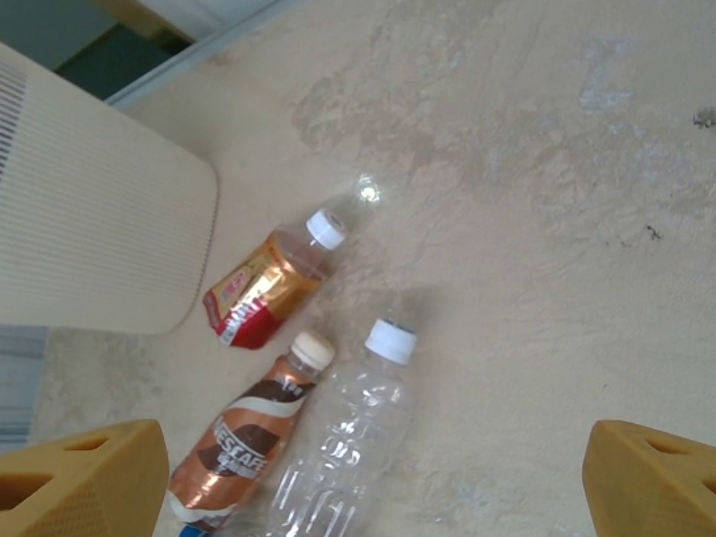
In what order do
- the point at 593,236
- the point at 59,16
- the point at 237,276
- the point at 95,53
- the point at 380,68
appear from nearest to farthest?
the point at 593,236
the point at 237,276
the point at 380,68
the point at 59,16
the point at 95,53

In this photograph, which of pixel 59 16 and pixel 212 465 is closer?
pixel 212 465

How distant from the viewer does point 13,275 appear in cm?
39.7

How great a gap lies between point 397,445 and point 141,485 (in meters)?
0.28

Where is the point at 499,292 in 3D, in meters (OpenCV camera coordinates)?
(0.094, 0.016, 0.341)

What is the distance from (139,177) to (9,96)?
11.7cm

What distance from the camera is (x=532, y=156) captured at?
34.8cm

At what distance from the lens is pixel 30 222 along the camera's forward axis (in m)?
0.40

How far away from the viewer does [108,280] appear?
45.7 cm

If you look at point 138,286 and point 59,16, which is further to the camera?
point 59,16

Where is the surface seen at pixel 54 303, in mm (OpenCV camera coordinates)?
(-253, 29, 435)

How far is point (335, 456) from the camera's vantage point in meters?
0.34

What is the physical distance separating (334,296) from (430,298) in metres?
0.09

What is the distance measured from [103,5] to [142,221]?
0.41 m

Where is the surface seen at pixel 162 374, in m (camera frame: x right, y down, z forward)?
(-0.202, 0.110, 0.540)

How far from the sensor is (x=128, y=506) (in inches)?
3.31

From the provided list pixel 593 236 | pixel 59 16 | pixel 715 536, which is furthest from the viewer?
pixel 59 16

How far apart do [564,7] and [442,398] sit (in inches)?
11.39

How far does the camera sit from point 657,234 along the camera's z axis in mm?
291

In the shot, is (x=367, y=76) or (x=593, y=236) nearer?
(x=593, y=236)

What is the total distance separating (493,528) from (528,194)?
0.692ft

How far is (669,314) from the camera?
0.915ft

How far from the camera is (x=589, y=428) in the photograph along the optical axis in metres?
0.29
